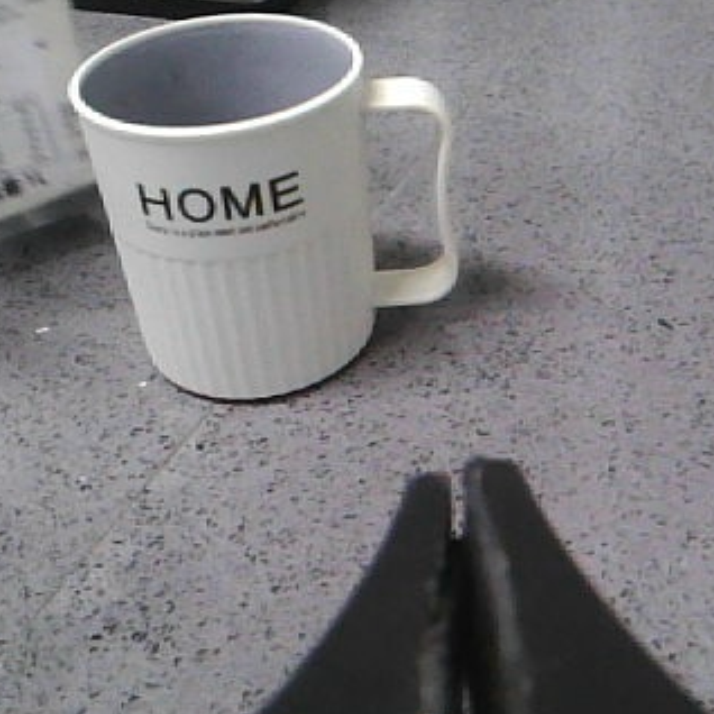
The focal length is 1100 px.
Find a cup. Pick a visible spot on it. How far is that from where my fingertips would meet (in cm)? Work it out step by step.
Where the fingertips would meet: pixel (472, 551), depth ≈ 11.7 cm
Cup: pixel (239, 216), depth ≈ 30.1 cm
Ahead = object depth − fingertip depth = 30.1 − 11.7 = 18.4 cm
Right of the fingertips ≈ -5.9 cm
Down from the fingertips ≈ -4.0 cm
Straight-line distance = √(ahead² + right² + down²) = √(18.4² + (-5.9)² + (-4.0)²) = 19.7 cm
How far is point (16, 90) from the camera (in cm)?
36.2
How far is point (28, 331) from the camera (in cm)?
37.9
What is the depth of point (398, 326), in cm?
37.0
